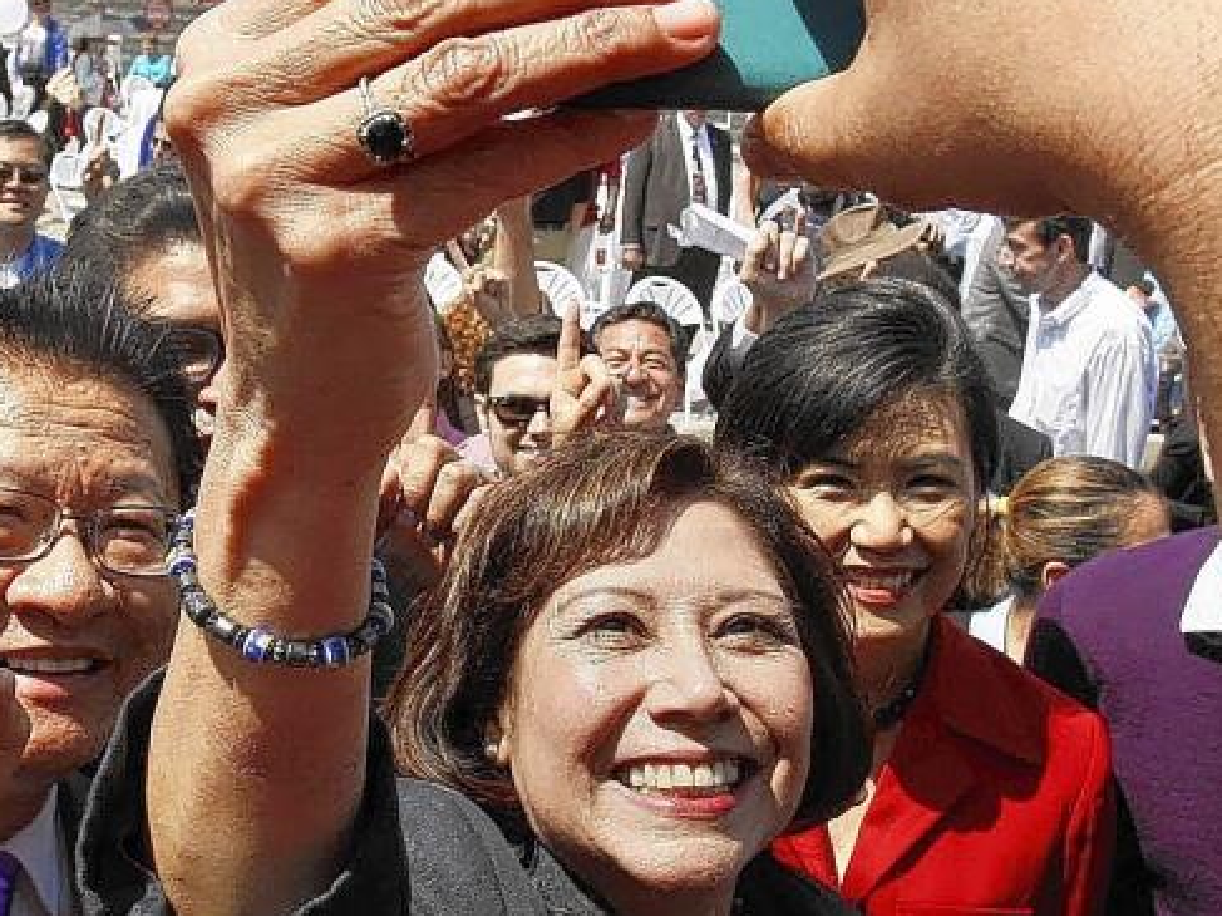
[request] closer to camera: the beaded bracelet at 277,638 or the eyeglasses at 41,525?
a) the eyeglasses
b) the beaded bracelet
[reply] b
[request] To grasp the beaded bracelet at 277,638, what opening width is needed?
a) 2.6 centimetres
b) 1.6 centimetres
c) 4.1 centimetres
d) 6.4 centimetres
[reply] d
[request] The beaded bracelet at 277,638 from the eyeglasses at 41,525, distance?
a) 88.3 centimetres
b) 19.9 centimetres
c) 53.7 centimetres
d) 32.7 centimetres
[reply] d
